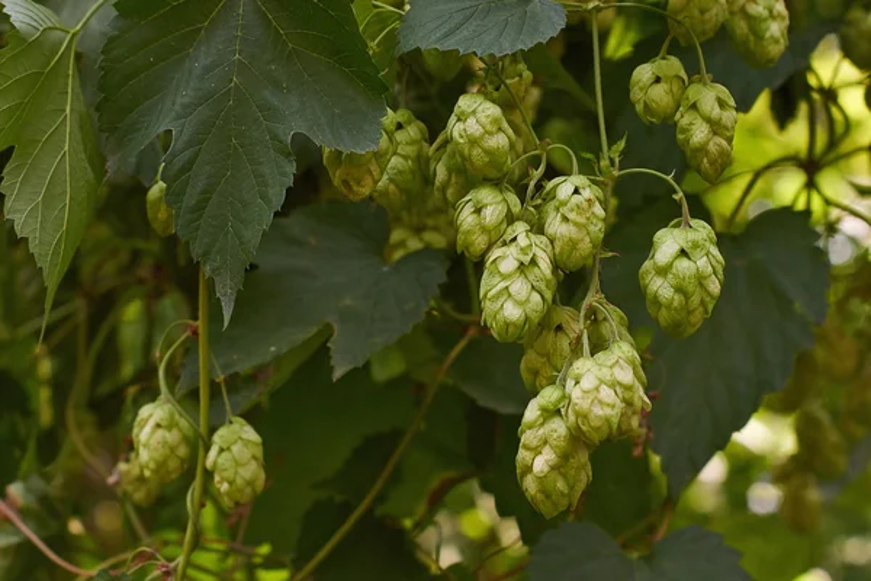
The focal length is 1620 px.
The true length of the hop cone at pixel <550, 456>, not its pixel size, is 0.034 m.
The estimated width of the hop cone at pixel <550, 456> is 0.019 m.
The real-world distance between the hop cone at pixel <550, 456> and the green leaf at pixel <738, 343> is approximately 0.169 m.
